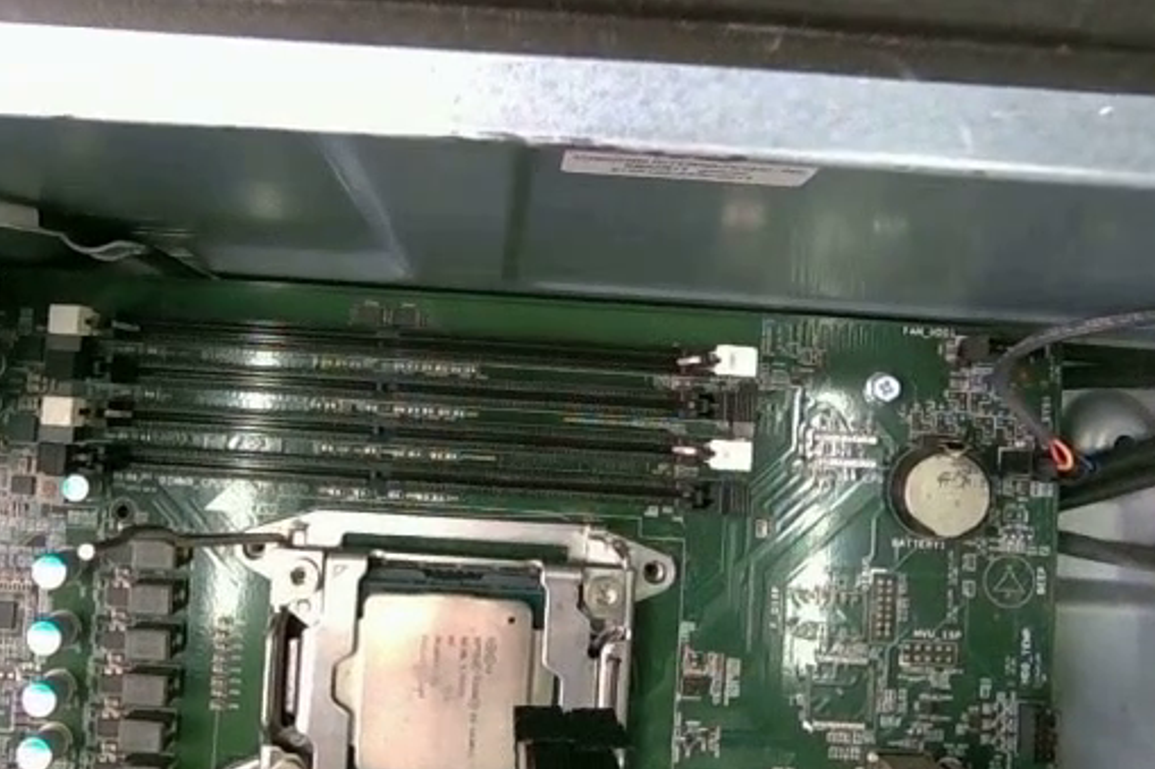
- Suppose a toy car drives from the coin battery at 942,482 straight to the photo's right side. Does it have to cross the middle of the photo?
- no
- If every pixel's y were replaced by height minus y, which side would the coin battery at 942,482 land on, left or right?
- right
